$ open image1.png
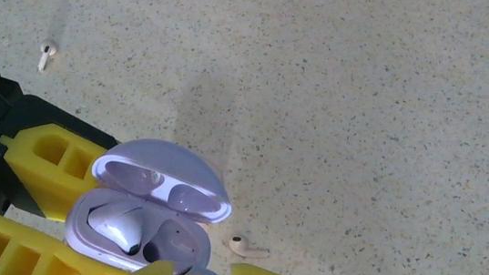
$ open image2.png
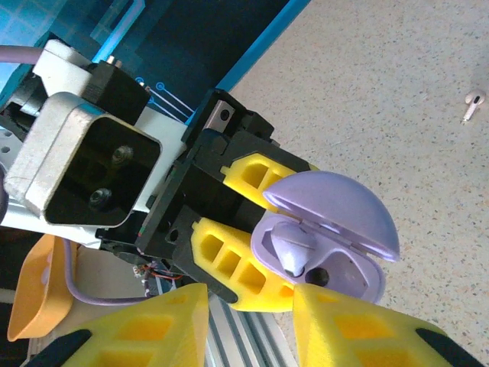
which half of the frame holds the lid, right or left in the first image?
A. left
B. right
A.
